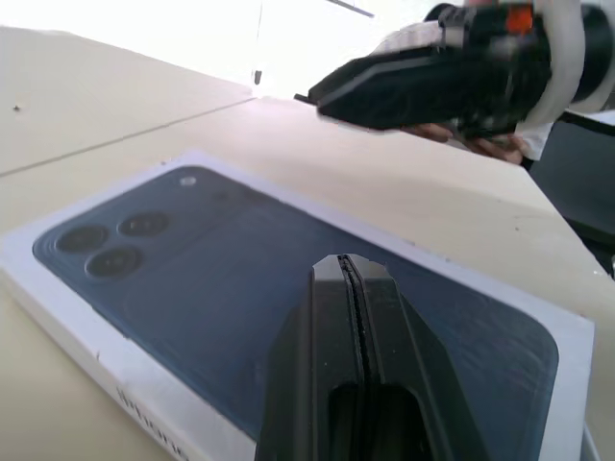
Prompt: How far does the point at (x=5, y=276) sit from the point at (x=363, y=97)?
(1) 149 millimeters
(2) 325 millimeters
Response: 1

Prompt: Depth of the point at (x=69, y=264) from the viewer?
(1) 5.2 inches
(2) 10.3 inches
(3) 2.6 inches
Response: 1

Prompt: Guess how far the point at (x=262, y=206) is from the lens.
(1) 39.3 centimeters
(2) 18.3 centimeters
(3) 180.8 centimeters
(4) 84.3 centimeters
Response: 2

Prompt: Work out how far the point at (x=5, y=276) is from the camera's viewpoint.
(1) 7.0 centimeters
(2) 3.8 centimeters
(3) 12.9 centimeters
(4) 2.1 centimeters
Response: 3

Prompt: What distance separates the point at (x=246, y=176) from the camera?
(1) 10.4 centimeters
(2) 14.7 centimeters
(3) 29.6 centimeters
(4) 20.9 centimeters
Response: 4

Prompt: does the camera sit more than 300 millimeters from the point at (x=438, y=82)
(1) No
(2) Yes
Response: 1

